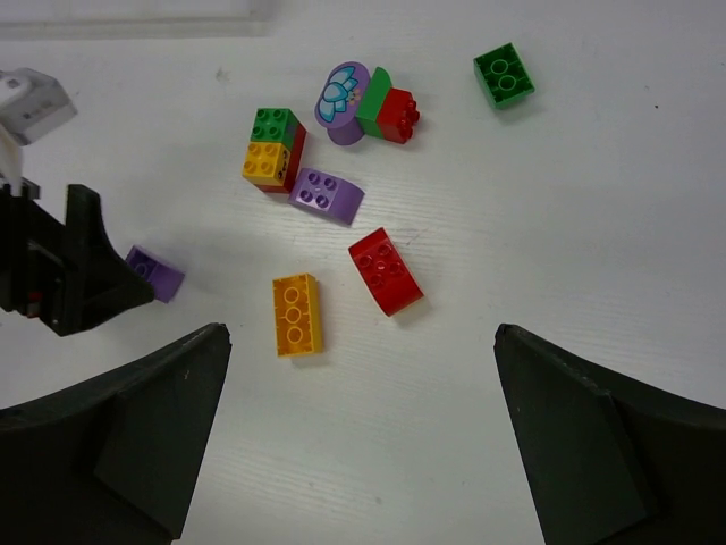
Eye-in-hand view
From the camera's view, to reach the purple brick seen at 327,193, which way must the green brick seen at 504,75 travel horizontally? Return JSON.
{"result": "left"}
Is the green brick seen at 504,75 to the left or right of the orange-yellow brick seen at 296,313 in the image? Return JSON.
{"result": "right"}
Using the red brick seen at 385,270 as the anchor, which vertical direction in the image is the green brick seen at 504,75? Answer up or down. Return JSON.
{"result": "up"}
If the green brick seen at 504,75 were picked up and set down at the red brick seen at 385,270, which way would it have moved across the image: left or right? Return JSON.
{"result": "left"}
